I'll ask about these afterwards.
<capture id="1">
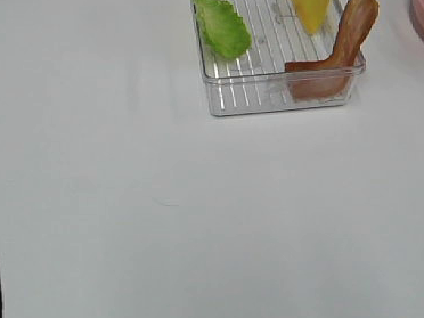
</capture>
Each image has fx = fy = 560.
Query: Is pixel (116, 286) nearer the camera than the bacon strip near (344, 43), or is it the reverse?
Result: Pixel (116, 286).
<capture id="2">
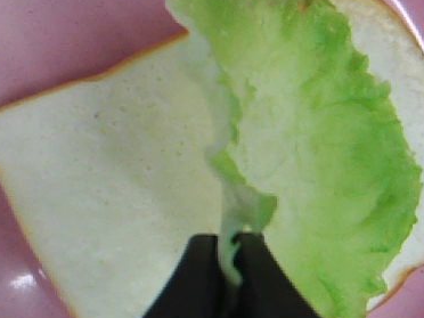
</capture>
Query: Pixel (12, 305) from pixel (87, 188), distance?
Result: Approximately 48 mm.
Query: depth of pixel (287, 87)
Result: Approximately 160 mm.
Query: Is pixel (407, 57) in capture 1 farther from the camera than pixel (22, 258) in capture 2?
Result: Yes.
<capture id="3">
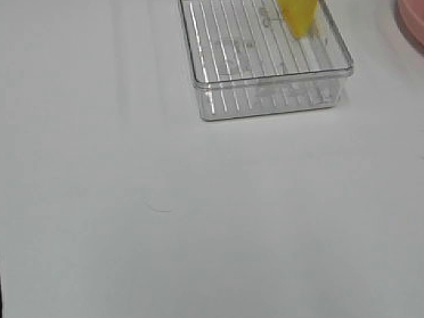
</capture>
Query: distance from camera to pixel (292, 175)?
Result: Approximately 445 mm.
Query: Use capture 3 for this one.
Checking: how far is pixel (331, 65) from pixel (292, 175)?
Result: Approximately 115 mm.
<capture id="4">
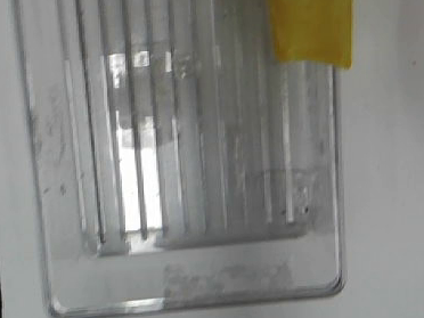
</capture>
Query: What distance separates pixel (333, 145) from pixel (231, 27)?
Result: Approximately 80 mm.
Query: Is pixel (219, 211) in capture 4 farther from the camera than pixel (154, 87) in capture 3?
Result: No.
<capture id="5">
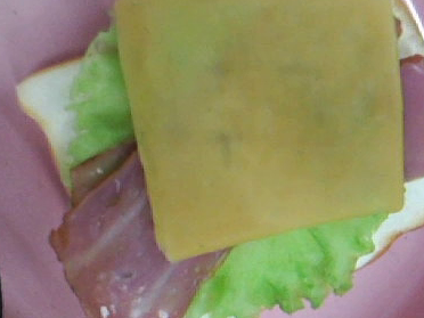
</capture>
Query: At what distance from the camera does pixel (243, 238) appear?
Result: Approximately 177 mm.
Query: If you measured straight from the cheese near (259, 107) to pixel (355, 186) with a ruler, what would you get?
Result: Approximately 42 mm.
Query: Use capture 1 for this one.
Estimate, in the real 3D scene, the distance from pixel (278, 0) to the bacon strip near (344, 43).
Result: Approximately 137 mm.
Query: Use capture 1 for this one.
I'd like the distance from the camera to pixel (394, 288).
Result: Approximately 383 mm.
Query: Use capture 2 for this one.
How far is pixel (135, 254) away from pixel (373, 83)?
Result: Approximately 86 mm.
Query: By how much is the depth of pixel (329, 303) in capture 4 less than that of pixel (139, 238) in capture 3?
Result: 99 mm.
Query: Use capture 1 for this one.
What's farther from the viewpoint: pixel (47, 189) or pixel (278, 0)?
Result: Pixel (278, 0).
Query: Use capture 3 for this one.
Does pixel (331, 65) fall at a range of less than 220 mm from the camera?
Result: No.
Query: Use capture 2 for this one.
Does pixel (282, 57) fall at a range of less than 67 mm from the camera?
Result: No.
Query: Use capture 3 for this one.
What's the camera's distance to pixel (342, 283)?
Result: Approximately 388 mm.
